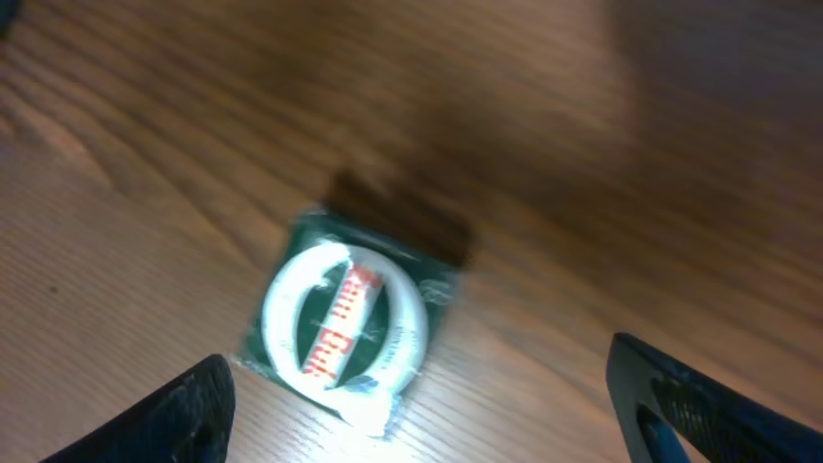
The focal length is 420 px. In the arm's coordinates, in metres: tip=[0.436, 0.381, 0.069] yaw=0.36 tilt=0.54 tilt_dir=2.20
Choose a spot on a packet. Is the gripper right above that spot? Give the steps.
Packet: pixel (361, 293)
Going straight down, the gripper lands at: (428, 346)
Gap right in the image ≈ -0.023 m
Gap up in the image ≈ 0.016 m
Image right, in the arm's axes = (cos(yaw), sin(yaw)) = (cos(0.36), sin(0.36)) = (0.936, 0.352)
Image up, in the arm's axes = (-sin(yaw), cos(yaw)) = (-0.352, 0.936)
Move = gap right * image right + gap up * image up = -0.023 * (0.936, 0.352) + 0.016 * (-0.352, 0.936) = (-0.027, 0.007) m
Target = tip + move = (0.436, 0.381) + (-0.027, 0.007) = (0.409, 0.388) m
Distance to move = sqrt((-0.027)^2 + 0.007^2) = 0.028 m
Lined up (within 0.02 m)? 0.028 >= 0.02, so no
